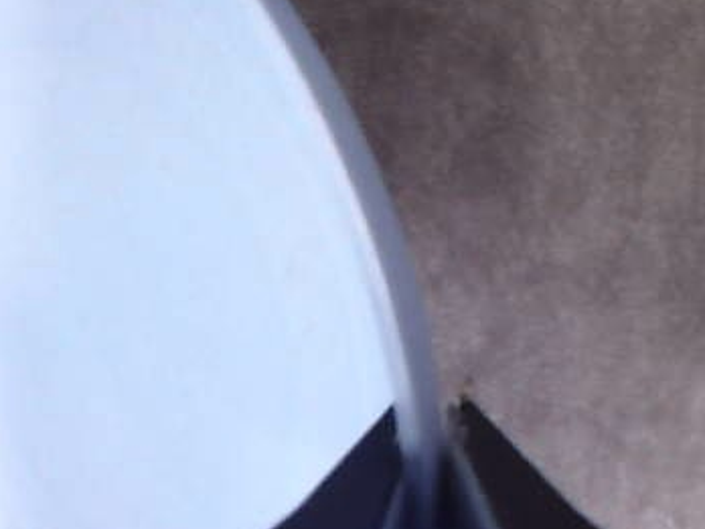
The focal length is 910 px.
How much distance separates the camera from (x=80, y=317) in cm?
19.6

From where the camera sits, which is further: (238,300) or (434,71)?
(434,71)

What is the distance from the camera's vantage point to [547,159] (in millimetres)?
250

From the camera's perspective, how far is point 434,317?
0.268 metres

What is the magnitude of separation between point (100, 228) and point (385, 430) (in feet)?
0.298

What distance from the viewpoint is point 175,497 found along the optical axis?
18.9 centimetres

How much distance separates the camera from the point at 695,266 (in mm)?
226

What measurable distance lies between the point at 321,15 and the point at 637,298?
137mm

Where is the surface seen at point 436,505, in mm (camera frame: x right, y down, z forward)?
(11, 30, 115)

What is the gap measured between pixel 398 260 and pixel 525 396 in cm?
15.0

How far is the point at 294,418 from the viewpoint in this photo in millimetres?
161

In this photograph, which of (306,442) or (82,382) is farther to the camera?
(82,382)

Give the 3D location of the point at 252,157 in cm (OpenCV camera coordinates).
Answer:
(-1.6, -1.8, 15.1)

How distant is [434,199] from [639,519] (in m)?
0.106

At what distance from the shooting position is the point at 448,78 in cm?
26.8

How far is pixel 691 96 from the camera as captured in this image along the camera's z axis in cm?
22.8

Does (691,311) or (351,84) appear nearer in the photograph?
(691,311)

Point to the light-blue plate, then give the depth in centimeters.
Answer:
[71, 211], 18.9 centimeters
